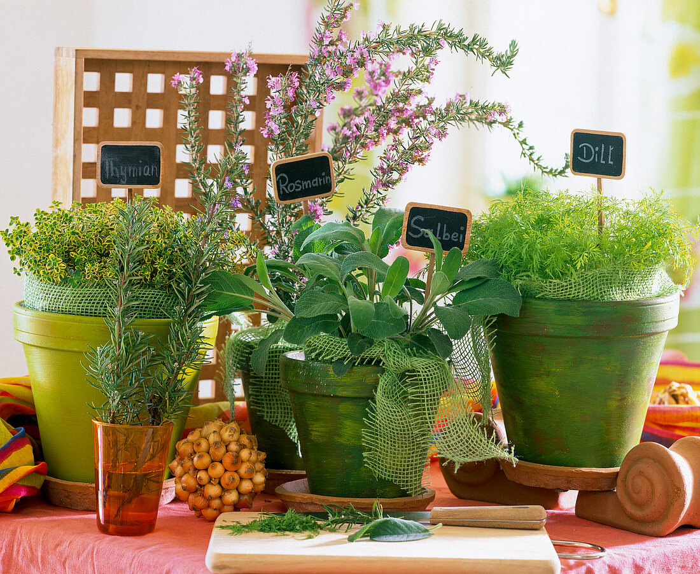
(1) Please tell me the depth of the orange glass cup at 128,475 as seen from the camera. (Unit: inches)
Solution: 35.0 inches
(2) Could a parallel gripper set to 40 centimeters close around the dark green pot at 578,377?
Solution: yes
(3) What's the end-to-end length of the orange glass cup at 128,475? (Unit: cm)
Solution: 9.1 centimeters
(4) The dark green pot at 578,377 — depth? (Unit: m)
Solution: 0.936 meters
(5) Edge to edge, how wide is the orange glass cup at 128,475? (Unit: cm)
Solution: 5.6 centimeters
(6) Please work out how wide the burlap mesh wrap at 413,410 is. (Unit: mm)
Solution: 196 millimeters
